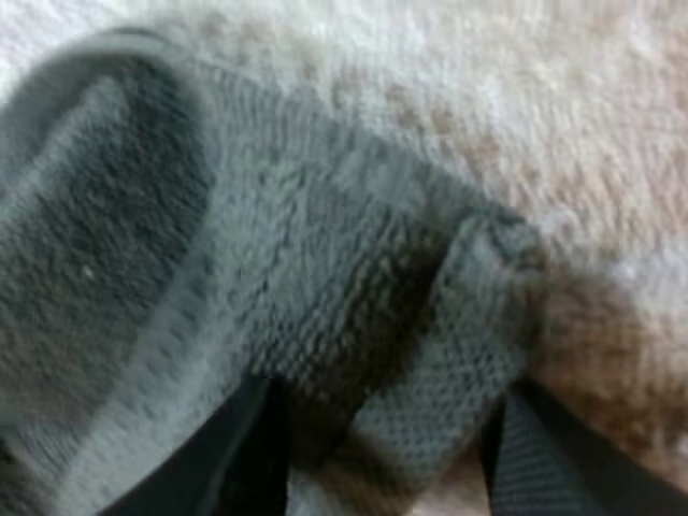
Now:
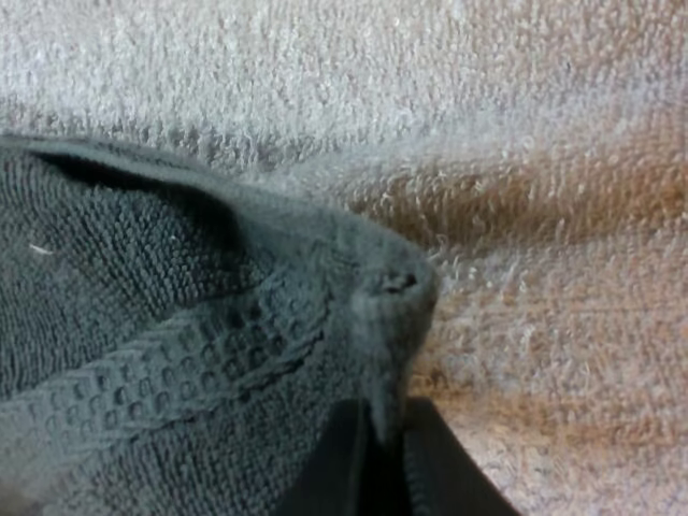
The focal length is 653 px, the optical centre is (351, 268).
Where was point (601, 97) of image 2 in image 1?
out of view
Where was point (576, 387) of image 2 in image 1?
out of view
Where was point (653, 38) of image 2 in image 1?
out of view
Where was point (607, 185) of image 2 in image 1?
out of view
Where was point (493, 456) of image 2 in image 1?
out of view
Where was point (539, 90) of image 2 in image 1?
out of view
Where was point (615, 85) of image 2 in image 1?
out of view
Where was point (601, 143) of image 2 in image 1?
out of view
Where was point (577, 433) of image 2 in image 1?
out of view
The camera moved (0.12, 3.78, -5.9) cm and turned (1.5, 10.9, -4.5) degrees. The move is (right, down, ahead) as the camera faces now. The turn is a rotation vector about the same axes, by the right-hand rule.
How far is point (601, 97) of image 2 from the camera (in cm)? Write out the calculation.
In image 1: out of view, so can't triangulate
Depth: about 16.4 cm
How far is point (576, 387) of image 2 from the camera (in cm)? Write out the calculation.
In image 1: out of view, so can't triangulate
Depth: about 17.0 cm
